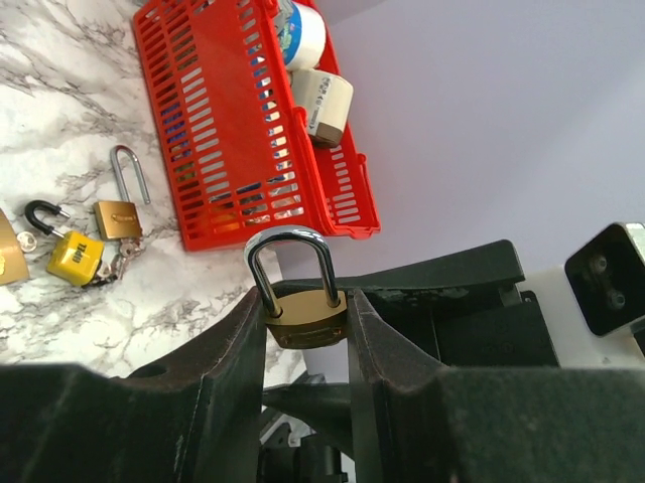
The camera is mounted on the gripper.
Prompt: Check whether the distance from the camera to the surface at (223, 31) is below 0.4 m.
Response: no

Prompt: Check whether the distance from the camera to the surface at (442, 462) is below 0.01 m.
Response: no

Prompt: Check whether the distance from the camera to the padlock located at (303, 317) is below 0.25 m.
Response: yes

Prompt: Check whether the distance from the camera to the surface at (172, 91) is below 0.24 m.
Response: no

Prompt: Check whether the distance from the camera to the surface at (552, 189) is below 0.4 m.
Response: no

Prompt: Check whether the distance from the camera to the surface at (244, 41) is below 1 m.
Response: yes

